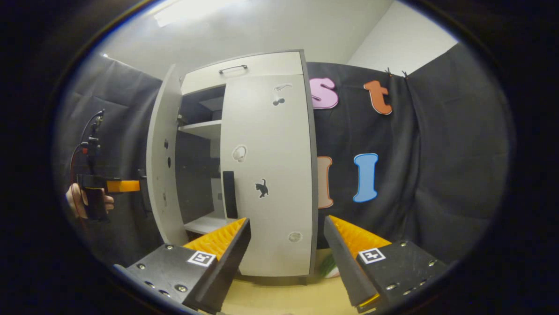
### As seen in the photo, which lies farther from the camera: the surface at (221, 53) or the surface at (351, 232)? Answer in JSON.
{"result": "surface at (221, 53)"}

### Estimate the camera's range to the surface at (409, 202). Answer in millimetres. Answer in JSON.
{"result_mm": 698}

### Need depth of the surface at (218, 79) from the camera. Answer in millimetres. Answer in JSON.
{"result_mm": 466}

### How long would a straight line from the surface at (218, 79) to the surface at (351, 232) be, in millimetres? Answer in JSON.
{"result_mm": 621}

### Please report the distance between the lens and the surface at (336, 122). Answer in millimetres. Answer in JSON.
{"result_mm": 757}

